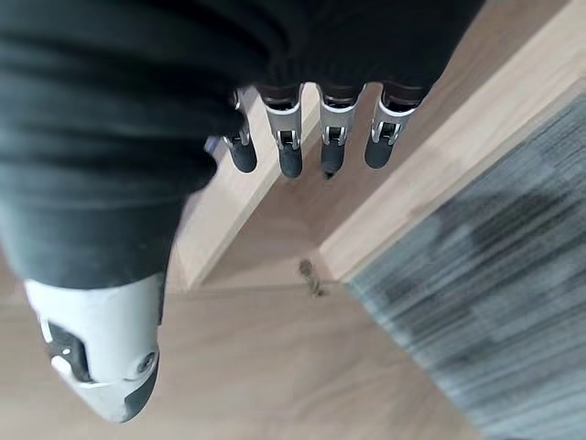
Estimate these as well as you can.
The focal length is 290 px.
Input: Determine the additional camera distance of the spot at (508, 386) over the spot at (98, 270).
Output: It's 480 mm deeper.
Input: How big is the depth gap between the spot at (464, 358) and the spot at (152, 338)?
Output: It's 501 mm deeper.
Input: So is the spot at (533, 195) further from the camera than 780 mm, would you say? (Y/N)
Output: N
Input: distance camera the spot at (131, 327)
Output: About 77 mm from the camera.
